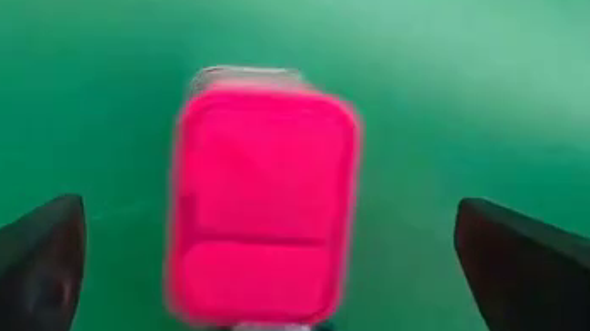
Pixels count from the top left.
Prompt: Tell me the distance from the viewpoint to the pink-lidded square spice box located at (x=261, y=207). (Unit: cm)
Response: Maybe 15.1 cm.

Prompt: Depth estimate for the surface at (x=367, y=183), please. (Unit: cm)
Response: That's 24.4 cm.

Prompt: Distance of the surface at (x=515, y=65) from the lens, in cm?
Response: Roughly 24.0 cm from the viewpoint.

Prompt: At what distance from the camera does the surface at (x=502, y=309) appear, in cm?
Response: I'd say 9.9 cm.

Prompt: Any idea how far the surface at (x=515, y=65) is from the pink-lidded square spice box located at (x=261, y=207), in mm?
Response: Estimated: 144 mm.

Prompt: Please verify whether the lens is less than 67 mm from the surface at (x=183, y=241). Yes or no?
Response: no

